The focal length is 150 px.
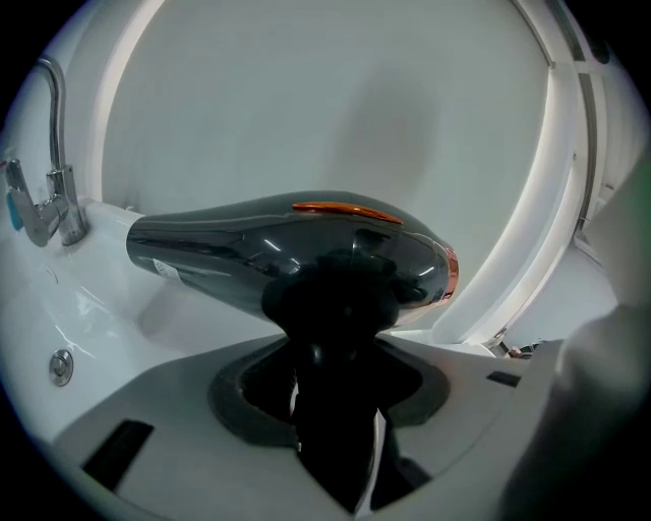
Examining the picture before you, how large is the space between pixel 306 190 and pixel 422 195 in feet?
0.93

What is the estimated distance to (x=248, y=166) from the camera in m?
0.25

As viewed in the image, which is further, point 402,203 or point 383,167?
point 402,203

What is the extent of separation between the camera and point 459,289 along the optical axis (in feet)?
2.16

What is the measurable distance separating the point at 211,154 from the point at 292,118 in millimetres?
168

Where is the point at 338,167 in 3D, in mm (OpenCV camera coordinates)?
(22, -184, 278)

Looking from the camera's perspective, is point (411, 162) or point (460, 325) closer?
point (411, 162)

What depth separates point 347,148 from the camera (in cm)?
25.9

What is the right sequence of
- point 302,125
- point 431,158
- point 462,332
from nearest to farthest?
point 302,125 → point 431,158 → point 462,332

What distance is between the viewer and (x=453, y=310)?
723 mm

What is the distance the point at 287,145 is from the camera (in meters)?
0.24

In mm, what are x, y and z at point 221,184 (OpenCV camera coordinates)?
(-212, -151, 255)

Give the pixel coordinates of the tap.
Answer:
[68,207]

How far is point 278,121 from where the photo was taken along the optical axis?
0.21m

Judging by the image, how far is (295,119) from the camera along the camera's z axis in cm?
21.8

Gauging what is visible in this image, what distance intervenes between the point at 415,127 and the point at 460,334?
1.00 meters

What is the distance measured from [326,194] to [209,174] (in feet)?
0.80

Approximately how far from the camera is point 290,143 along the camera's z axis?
0.24m

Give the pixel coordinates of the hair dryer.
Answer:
[290, 250]
